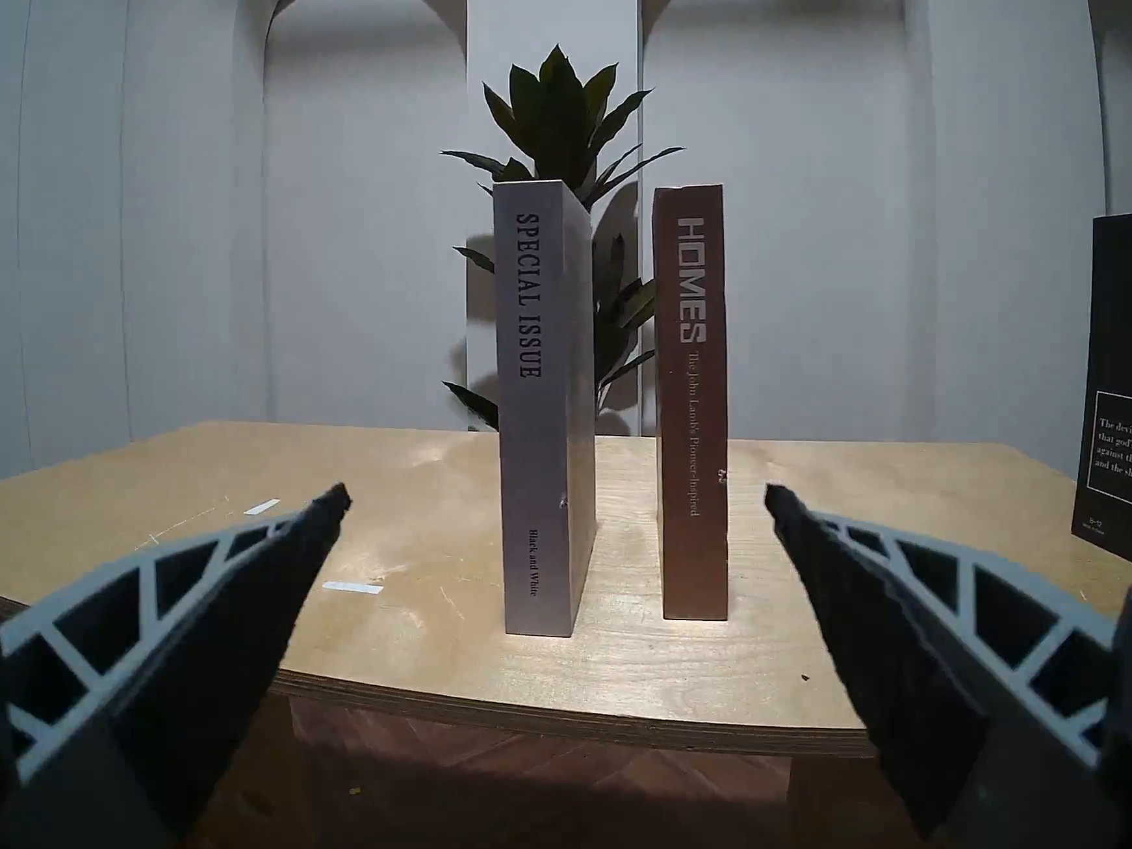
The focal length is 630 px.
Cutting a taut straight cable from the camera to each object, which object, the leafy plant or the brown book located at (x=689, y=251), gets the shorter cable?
The brown book.
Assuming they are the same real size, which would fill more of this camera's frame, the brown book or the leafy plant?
The brown book.
